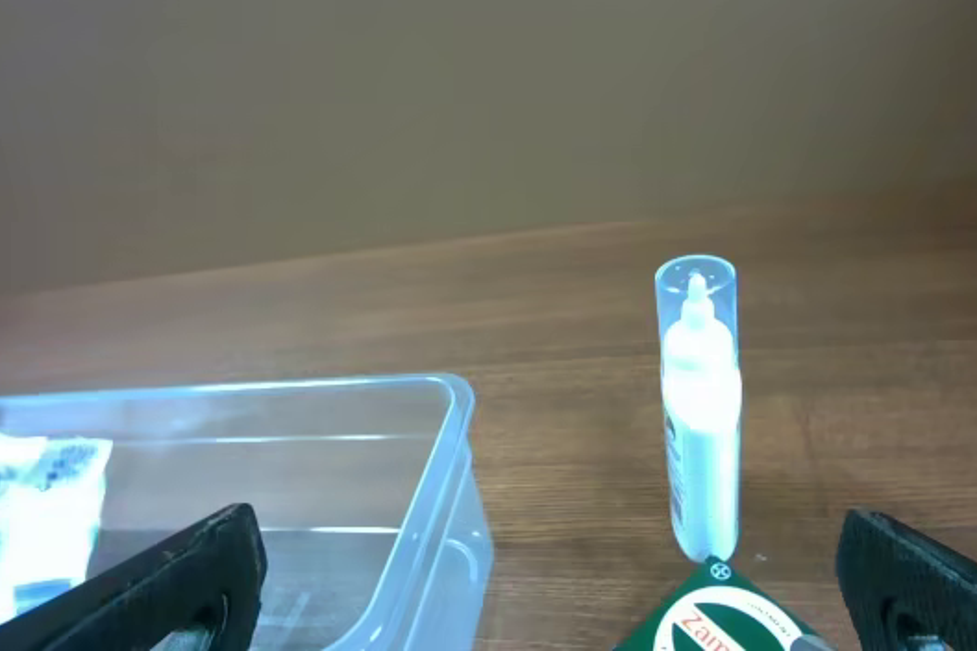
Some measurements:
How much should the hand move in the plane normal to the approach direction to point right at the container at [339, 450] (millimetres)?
Aligning the claw with the container at [339, 450] in gripper coordinates takes 114 mm to the left and 113 mm down.
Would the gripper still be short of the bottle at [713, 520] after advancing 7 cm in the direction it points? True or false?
True.
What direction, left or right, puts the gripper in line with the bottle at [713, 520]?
Hmm, right.
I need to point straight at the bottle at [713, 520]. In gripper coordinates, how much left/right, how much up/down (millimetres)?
To center the bottle at [713, 520] on the tool axis, the gripper moves 61 mm to the right and 111 mm down.
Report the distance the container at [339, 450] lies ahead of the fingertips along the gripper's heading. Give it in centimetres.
17.0 cm more.
